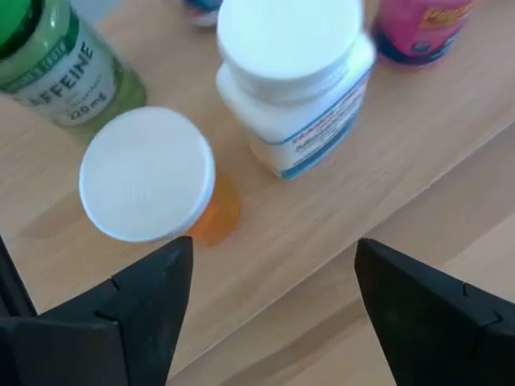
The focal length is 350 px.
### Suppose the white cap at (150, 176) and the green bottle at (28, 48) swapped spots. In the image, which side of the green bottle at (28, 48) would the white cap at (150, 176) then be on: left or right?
left

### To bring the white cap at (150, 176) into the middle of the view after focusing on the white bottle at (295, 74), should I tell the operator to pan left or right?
left

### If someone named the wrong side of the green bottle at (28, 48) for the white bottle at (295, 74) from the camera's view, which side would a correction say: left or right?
right

